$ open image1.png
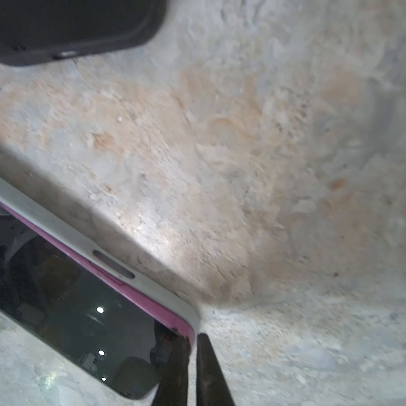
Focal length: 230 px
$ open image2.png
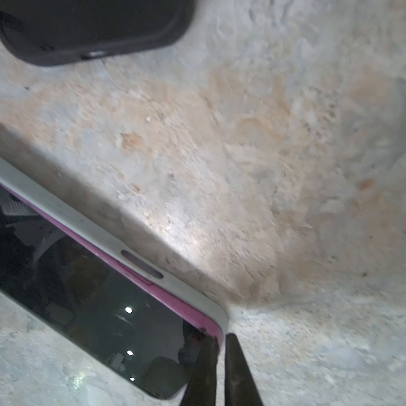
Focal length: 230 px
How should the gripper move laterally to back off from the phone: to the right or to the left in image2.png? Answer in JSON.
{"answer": "right"}

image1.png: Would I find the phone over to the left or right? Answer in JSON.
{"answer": "left"}

